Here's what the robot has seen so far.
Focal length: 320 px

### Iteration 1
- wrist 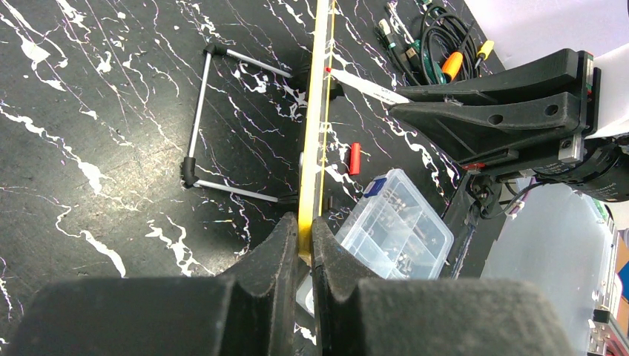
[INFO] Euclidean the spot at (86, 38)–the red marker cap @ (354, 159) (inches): 11.9
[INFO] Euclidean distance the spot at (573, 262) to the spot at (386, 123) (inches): 23.6
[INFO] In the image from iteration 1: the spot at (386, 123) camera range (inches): 18.1
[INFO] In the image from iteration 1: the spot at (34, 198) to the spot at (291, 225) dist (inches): 9.1

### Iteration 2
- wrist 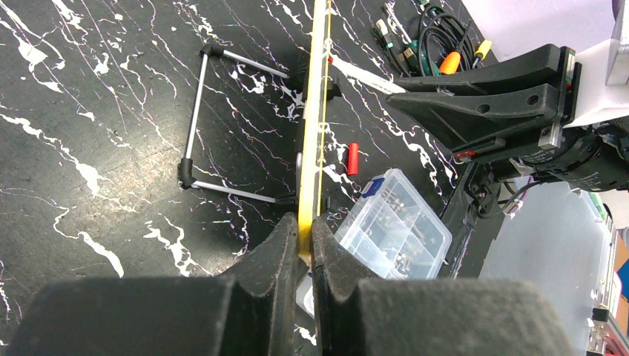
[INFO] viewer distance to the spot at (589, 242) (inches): 30.3
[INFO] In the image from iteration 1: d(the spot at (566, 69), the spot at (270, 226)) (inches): 10.8
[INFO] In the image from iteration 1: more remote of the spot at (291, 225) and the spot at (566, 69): spot at (566, 69)
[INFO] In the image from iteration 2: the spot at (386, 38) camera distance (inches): 19.0
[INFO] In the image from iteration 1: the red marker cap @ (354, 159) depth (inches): 16.1
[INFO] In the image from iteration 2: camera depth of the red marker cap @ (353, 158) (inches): 16.1
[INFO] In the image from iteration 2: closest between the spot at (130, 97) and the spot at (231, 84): spot at (130, 97)
